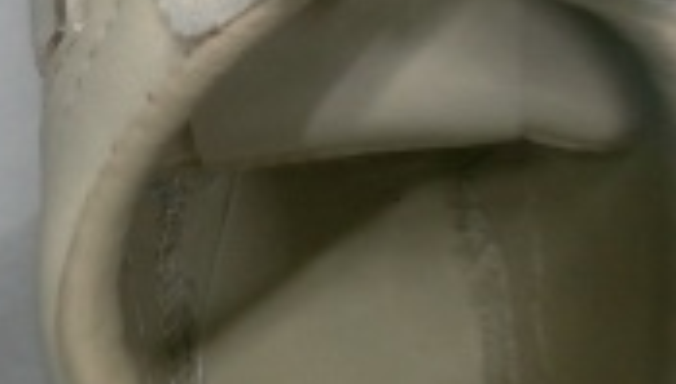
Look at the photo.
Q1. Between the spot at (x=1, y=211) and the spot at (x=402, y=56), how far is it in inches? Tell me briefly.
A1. The distance separating the spot at (x=402, y=56) and the spot at (x=1, y=211) is roughly 3.1 in.

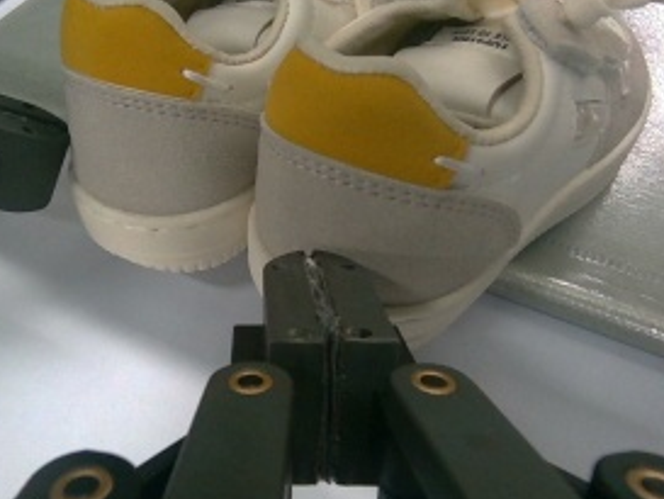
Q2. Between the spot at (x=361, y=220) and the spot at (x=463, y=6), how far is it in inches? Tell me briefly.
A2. The distance separating the spot at (x=463, y=6) and the spot at (x=361, y=220) is roughly 2.9 in.

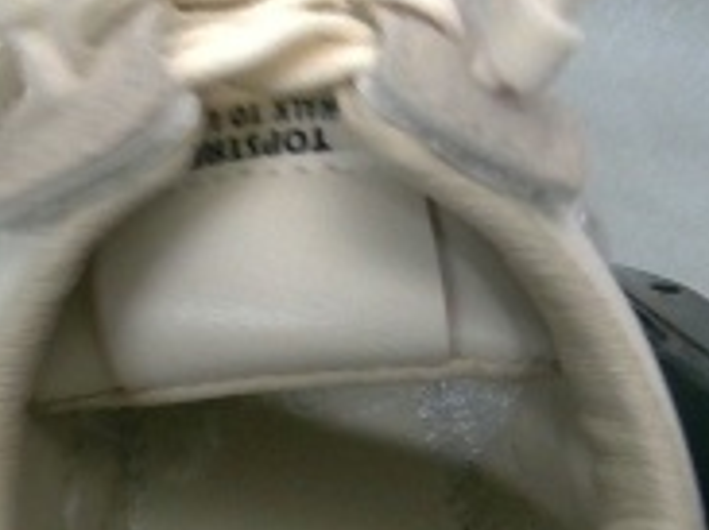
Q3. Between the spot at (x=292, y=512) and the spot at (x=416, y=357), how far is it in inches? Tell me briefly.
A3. The distance separating the spot at (x=416, y=357) and the spot at (x=292, y=512) is roughly 0.9 in.

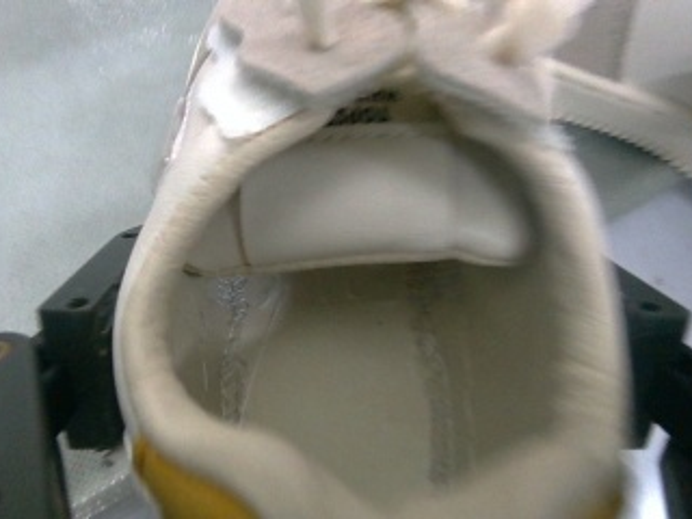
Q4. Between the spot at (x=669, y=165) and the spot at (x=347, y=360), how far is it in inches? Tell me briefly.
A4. The distance separating the spot at (x=347, y=360) and the spot at (x=669, y=165) is roughly 5.2 in.

